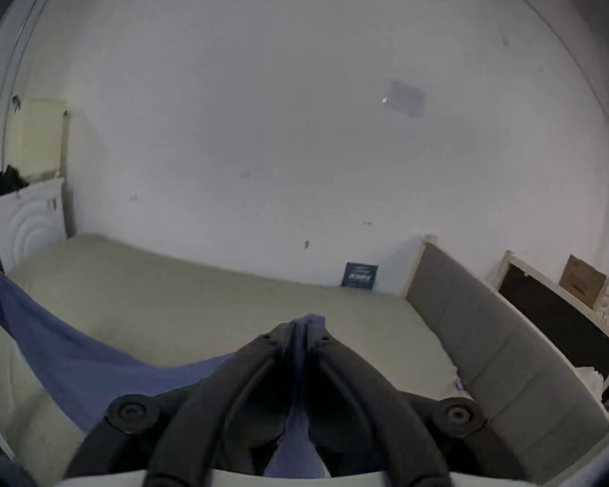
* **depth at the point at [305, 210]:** 102.0 cm
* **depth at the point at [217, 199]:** 98.3 cm
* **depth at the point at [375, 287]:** 118.2 cm
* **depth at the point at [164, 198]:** 96.5 cm
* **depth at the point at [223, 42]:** 69.7 cm
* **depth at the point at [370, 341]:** 74.7 cm
